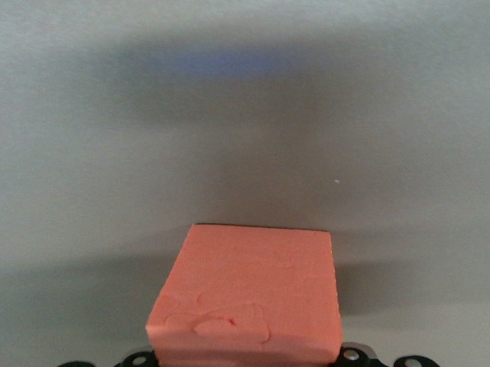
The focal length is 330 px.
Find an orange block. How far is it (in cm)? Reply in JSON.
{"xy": [245, 321], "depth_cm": 10.6}
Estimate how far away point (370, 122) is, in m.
0.120
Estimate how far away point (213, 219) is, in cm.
14.6
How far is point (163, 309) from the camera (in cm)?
10.9
